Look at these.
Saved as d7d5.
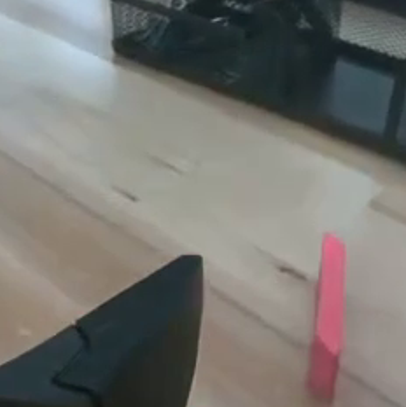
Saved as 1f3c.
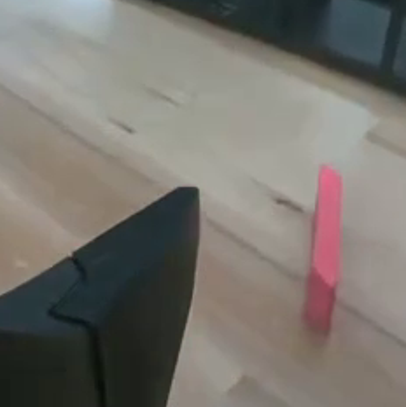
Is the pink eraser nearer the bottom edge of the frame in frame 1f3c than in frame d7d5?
no
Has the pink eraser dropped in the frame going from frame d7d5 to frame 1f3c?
no
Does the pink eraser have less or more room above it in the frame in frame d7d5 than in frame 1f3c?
more
